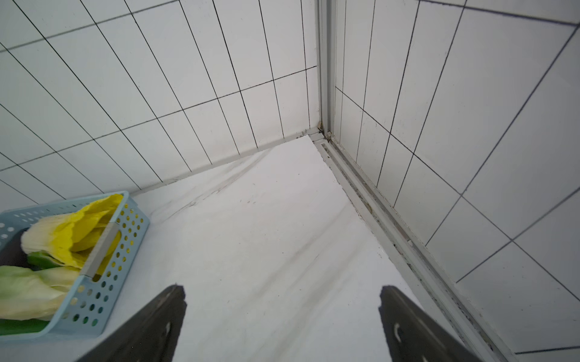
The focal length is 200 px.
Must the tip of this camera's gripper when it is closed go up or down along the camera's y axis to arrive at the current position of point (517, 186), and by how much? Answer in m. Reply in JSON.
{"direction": "up", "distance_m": 0.046}

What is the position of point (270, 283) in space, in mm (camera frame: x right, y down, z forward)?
(-19, 142, 303)

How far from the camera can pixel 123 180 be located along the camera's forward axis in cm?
50.2

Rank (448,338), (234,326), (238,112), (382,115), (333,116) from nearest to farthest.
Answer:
(448,338), (234,326), (382,115), (238,112), (333,116)

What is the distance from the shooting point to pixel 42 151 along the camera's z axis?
0.424 meters

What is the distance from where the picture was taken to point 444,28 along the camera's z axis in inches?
8.24

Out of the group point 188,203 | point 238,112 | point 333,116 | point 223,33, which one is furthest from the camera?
point 333,116

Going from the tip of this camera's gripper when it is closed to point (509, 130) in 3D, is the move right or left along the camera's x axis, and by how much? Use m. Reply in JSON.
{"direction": "right", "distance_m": 0.207}

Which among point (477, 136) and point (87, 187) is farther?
point (87, 187)

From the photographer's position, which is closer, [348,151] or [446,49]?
[446,49]

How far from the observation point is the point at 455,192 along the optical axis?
0.258 meters

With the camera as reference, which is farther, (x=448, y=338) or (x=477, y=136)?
(x=477, y=136)

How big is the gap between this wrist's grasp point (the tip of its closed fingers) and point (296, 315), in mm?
213

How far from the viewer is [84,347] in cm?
28.7

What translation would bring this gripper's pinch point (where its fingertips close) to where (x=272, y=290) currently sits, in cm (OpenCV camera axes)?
(-1.6, 9.8, 20.1)

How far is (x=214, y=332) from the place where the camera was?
0.903ft

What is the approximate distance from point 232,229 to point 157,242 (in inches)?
5.83

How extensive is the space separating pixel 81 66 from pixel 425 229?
2.080ft

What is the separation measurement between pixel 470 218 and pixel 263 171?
0.352 meters

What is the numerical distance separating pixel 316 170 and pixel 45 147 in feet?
1.856

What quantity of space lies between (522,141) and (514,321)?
198 mm

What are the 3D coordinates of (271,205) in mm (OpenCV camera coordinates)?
(-23, 44, 395)

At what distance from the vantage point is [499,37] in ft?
0.561

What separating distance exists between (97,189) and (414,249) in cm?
69.7

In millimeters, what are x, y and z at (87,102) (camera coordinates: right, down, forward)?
(-375, -141, 389)

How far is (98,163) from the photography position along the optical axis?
465 mm

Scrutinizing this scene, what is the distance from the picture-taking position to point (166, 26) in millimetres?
348
